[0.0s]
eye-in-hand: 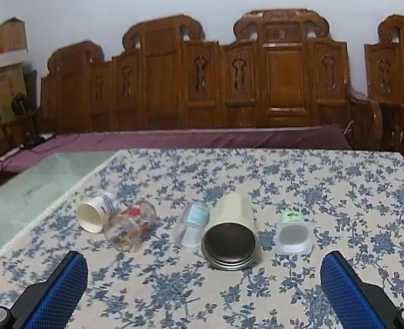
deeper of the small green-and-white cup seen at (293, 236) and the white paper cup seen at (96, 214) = white paper cup
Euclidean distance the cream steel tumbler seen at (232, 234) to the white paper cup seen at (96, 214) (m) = 0.289
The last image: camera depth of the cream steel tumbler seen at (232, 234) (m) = 0.457
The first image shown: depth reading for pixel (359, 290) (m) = 0.081
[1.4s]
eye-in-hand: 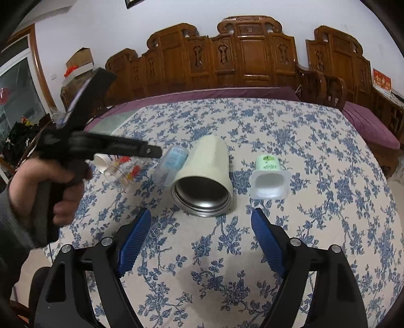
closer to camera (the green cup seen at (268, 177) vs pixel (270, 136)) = green cup seen at (268, 177)
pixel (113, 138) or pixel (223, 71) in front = pixel (113, 138)
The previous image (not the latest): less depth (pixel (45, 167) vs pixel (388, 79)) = pixel (45, 167)
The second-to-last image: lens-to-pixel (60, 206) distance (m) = 0.701
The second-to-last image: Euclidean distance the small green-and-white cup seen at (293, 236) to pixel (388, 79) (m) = 1.312
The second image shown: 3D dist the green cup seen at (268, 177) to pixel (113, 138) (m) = 0.216
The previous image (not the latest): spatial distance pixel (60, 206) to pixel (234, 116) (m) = 1.087
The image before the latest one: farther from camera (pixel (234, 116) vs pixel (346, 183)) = pixel (234, 116)
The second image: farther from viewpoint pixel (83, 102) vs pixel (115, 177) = pixel (115, 177)
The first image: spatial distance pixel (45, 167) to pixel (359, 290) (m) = 1.146
